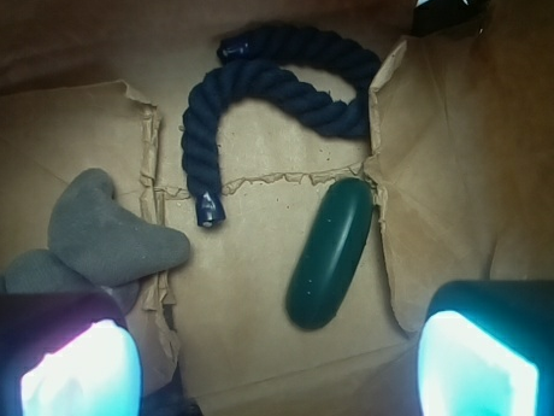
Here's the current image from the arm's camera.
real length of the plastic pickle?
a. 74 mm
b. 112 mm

a.

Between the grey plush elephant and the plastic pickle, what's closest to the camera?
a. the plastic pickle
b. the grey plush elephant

b.

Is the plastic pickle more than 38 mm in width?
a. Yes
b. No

b.

